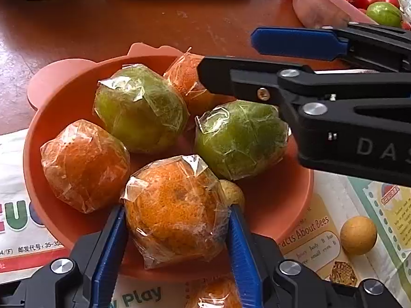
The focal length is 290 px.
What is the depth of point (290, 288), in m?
0.068
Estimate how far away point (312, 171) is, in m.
0.151
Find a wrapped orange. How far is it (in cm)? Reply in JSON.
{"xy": [173, 208], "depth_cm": 10.1}
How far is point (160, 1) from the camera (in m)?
0.272
